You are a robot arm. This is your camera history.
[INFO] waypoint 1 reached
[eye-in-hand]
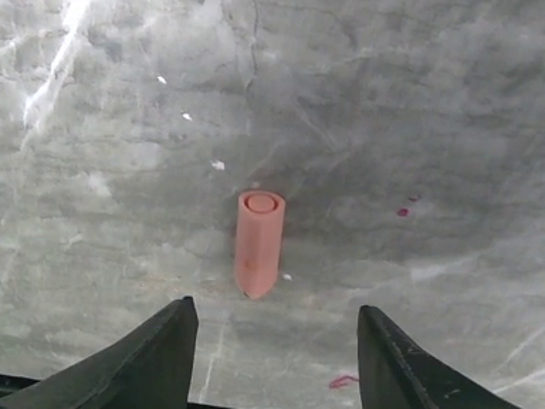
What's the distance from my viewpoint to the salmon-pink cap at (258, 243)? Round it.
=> About 6 in.
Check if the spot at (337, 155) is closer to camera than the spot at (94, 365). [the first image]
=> No.
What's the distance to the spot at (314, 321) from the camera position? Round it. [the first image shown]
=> About 7 in.
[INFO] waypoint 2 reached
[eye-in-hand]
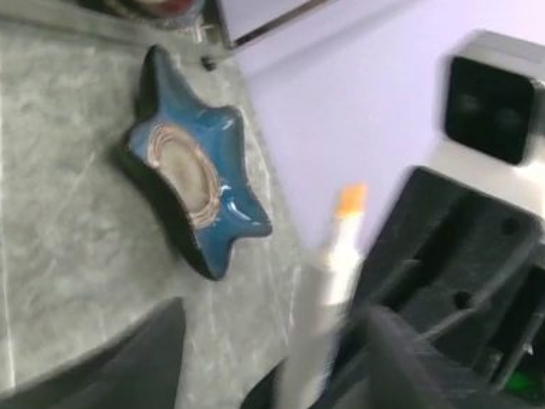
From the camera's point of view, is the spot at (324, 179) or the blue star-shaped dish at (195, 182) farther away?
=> The spot at (324, 179).
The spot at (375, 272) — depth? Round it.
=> About 8 in.
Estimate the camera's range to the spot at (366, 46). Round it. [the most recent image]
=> About 29 in.
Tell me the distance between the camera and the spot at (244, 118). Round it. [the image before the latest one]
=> About 5 in.
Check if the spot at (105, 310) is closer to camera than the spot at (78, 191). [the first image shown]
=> No.
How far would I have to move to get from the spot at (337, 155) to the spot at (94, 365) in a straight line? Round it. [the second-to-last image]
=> About 3 in.
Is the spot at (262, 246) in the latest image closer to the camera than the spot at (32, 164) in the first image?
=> No.
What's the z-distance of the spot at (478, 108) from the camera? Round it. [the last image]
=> About 8 in.
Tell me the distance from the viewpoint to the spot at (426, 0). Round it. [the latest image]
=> About 28 in.
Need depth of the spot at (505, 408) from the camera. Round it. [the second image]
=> About 3 in.
